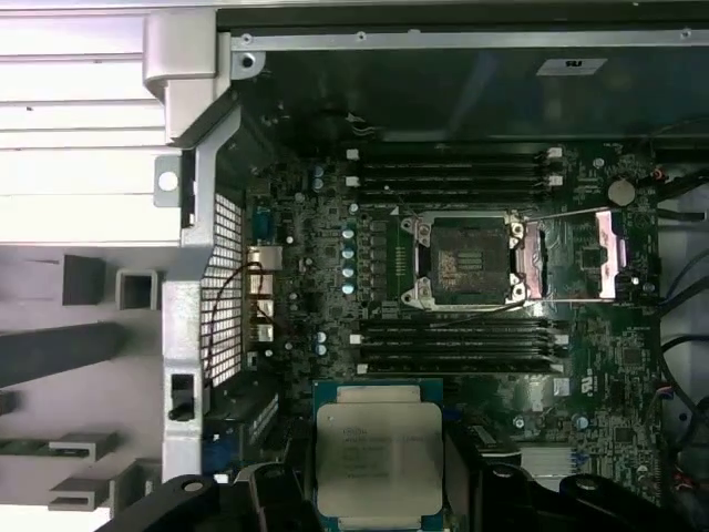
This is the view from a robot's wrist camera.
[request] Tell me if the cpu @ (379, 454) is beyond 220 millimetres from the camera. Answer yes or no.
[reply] No
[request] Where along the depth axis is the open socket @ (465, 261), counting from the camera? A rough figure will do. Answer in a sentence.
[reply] From the lens, the open socket @ (465, 261) is about 331 millimetres away.
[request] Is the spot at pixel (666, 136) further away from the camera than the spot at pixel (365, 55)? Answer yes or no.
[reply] Yes
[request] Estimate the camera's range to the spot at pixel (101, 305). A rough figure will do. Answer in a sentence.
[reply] Along the camera's viewing axis, the spot at pixel (101, 305) is 352 millimetres out.
